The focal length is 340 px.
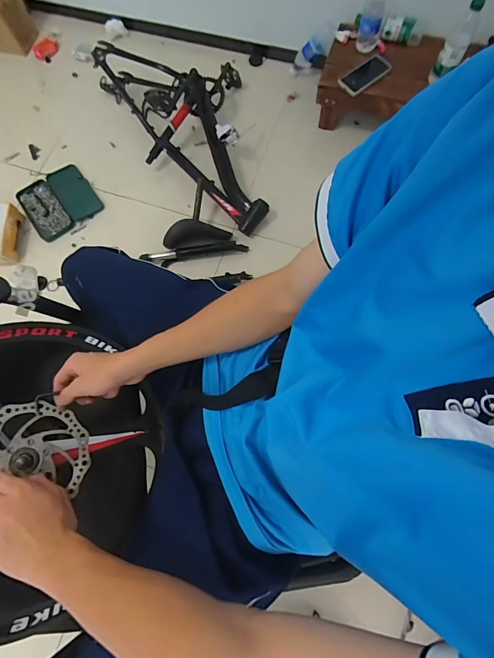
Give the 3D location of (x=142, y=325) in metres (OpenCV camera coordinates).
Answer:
(-0.189, -0.007, 0.619)

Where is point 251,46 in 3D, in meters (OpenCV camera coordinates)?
(0.020, -1.132, 1.342)

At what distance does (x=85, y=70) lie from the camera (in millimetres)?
1362

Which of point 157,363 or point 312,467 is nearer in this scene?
point 312,467

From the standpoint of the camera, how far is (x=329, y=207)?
0.985 ft

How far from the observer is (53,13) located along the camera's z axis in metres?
1.368

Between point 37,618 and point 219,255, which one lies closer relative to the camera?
point 37,618

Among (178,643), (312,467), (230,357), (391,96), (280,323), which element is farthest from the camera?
(391,96)

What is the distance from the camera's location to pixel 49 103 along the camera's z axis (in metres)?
1.361

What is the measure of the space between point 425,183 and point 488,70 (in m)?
0.063

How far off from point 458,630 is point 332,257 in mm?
265

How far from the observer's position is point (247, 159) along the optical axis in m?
1.232

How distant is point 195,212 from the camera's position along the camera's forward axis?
110.1 centimetres

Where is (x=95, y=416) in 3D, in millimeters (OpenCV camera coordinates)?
(-247, 142, 564)

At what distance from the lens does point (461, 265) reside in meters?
0.206

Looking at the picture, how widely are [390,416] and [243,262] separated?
951mm

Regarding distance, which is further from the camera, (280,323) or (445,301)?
(280,323)

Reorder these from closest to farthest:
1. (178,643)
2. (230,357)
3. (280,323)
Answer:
(178,643)
(280,323)
(230,357)

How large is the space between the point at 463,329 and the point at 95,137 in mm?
1495

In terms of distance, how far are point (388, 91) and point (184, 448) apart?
4.085 ft

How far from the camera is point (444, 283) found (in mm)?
217

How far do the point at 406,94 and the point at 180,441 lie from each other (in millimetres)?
1286

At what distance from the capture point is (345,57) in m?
1.128
